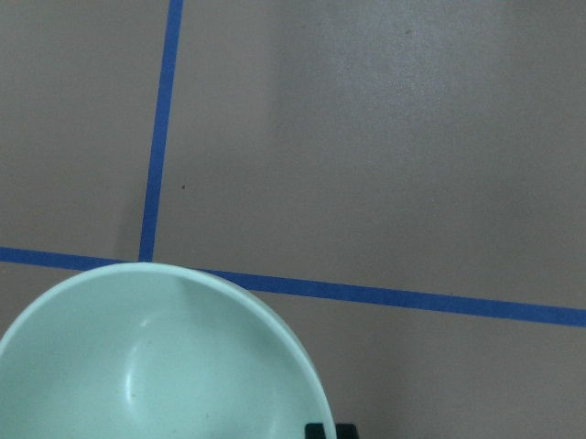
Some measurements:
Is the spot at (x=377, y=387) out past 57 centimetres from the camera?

No.

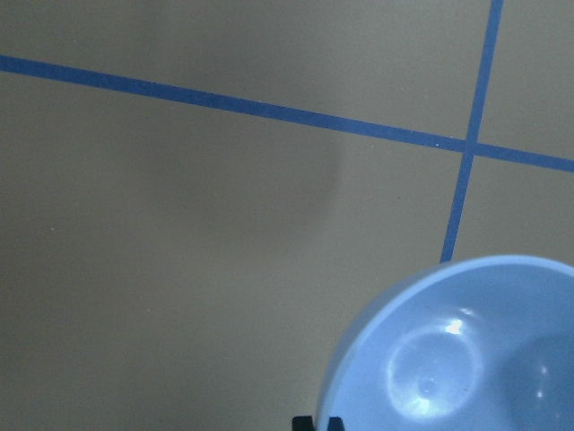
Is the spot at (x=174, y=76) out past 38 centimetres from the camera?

No.

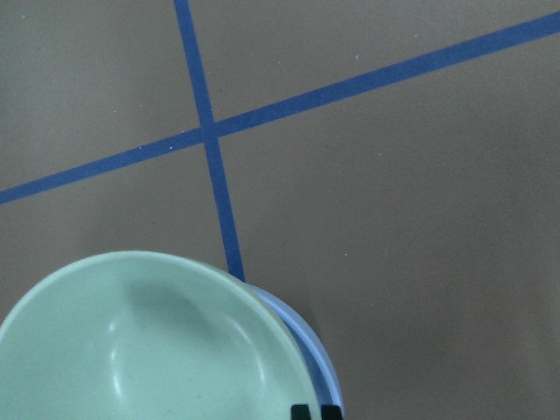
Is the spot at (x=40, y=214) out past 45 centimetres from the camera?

No.

